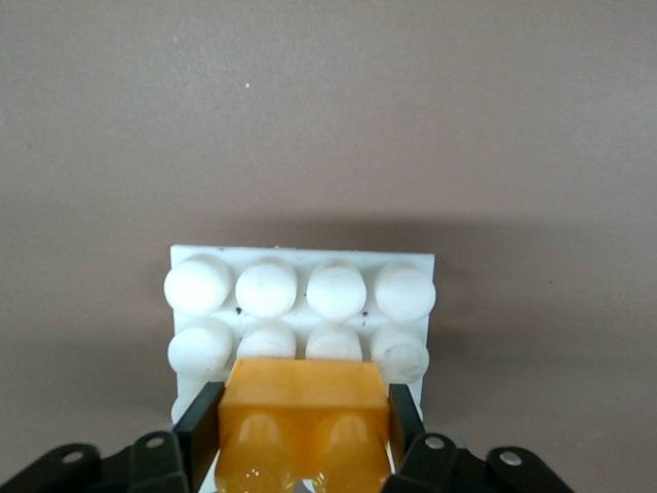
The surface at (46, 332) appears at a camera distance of 20.4 cm.
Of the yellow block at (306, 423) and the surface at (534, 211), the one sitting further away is the surface at (534, 211).
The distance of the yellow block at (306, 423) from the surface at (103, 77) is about 17.3 cm.
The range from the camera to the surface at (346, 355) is 18.2 cm.
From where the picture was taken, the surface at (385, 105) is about 18.4 cm away.
